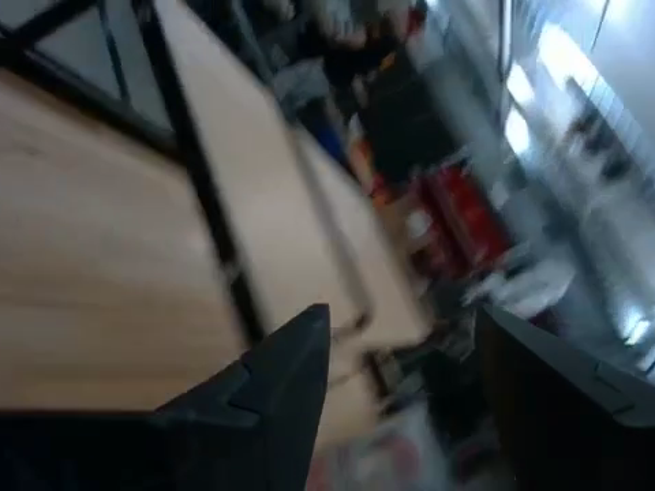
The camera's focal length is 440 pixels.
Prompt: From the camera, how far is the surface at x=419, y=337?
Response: about 0.48 m

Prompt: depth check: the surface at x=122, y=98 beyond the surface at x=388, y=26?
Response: no

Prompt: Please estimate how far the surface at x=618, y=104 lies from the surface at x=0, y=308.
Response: about 3.49 m

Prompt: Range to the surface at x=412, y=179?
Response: about 3.50 m

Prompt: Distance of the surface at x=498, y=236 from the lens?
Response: about 3.50 m

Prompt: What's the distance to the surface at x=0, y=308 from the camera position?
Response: about 0.24 m

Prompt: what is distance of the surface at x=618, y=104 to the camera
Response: about 2.82 m

